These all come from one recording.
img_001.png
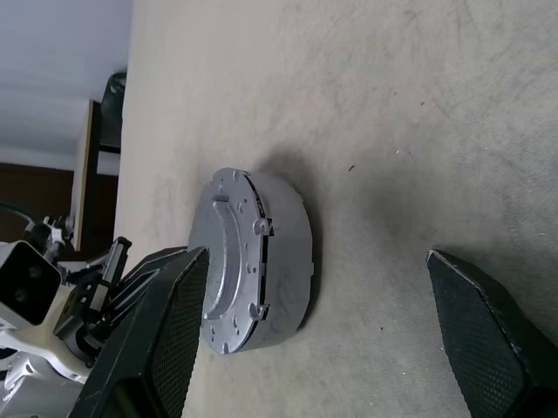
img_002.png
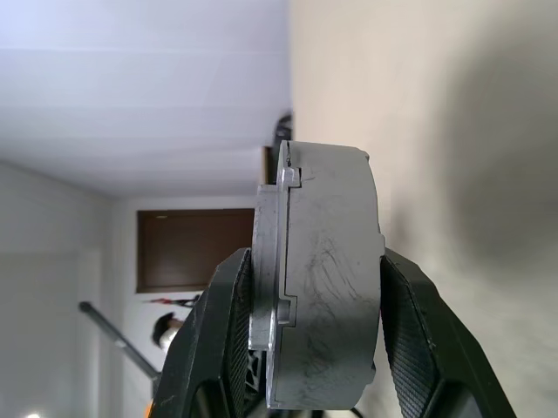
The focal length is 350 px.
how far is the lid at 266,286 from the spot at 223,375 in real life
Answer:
3.0 centimeters
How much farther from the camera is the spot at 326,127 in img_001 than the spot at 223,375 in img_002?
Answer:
8.3 centimeters
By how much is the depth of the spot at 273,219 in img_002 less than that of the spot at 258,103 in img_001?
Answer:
10.1 centimeters
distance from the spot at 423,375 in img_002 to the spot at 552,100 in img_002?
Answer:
9.2 centimeters
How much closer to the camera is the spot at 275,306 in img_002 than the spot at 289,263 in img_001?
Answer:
5.0 centimeters
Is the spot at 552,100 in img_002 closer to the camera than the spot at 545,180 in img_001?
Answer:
no
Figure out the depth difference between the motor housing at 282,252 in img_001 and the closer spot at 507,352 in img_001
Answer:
6.7 centimeters
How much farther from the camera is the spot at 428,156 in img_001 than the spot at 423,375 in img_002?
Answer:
3.7 centimeters
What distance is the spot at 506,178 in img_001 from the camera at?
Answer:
8.6 centimeters
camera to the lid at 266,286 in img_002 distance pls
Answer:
8.9 centimeters
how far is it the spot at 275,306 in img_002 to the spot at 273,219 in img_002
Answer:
2.5 centimeters
